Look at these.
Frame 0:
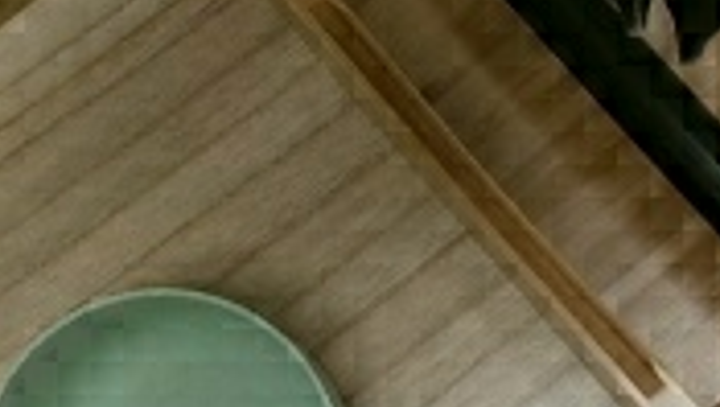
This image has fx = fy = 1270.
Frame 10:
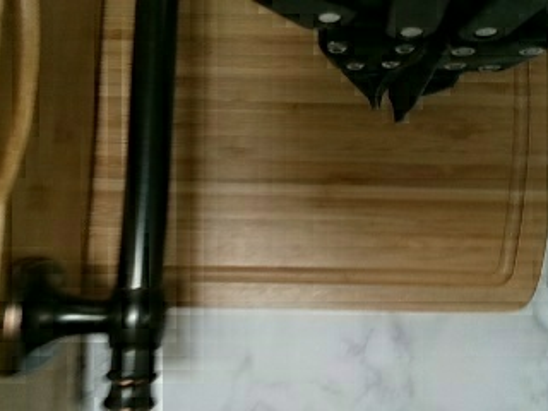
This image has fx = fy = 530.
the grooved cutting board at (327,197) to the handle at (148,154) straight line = 0.119 m.
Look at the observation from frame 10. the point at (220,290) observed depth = 0.325 m.
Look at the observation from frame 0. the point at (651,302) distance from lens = 0.424 m.
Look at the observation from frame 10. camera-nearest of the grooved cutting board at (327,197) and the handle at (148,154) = The handle.
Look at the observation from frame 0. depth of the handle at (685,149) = 0.358 m.
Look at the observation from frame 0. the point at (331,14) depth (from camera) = 0.356 m.
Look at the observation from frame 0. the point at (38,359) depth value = 0.386 m.
